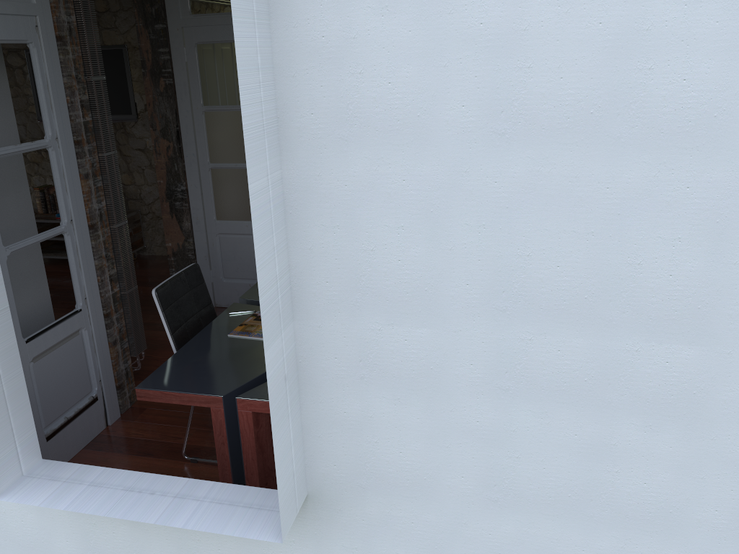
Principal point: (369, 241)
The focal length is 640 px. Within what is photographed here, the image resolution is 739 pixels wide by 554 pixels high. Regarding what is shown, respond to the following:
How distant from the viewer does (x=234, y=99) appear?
4696 millimetres

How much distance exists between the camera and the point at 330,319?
1.74 meters

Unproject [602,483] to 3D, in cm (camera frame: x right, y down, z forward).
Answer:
(62, 64, 169)

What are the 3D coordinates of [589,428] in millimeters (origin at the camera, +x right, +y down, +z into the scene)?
(569, 484, 1654)

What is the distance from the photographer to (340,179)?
63.8 inches

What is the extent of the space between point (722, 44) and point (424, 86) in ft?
2.08

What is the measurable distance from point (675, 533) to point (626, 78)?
3.90 feet

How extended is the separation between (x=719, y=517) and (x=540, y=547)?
47 cm

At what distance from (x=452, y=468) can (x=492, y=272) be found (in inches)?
23.4

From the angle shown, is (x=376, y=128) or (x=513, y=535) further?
(x=513, y=535)

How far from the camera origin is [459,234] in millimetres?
1588

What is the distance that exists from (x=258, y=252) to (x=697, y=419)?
1154mm

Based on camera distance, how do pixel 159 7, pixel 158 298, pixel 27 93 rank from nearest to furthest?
pixel 158 298 < pixel 159 7 < pixel 27 93

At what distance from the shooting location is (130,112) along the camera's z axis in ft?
20.0

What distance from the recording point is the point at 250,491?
1955 millimetres

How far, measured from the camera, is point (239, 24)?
1.39 metres

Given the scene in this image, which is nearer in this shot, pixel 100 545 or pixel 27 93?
pixel 100 545

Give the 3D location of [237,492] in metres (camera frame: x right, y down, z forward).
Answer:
(-0.40, 0.77, 1.95)

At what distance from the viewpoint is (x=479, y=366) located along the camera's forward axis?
1.68 m

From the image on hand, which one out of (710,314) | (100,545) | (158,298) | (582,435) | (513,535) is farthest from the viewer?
(158,298)

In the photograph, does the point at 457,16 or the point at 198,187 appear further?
the point at 198,187

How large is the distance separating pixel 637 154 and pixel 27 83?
6.63 m

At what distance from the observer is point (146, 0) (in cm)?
464
